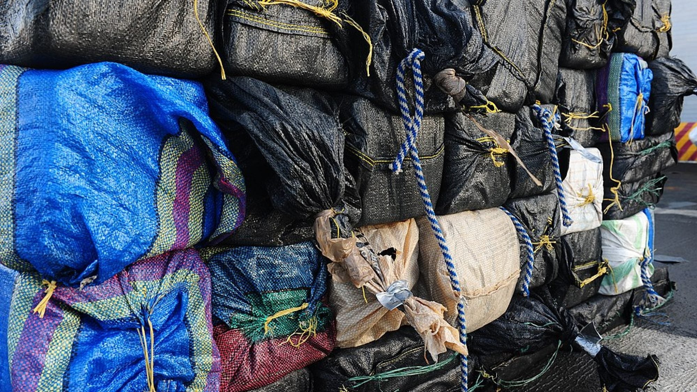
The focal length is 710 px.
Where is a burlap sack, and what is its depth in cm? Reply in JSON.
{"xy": [472, 264], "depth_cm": 213.9}
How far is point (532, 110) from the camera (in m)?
2.479
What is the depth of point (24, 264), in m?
1.411
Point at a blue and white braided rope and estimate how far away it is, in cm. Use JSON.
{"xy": [552, 147], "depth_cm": 242.8}
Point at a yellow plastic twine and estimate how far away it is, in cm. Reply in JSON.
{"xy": [281, 315], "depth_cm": 176.3}
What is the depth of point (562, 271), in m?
2.663
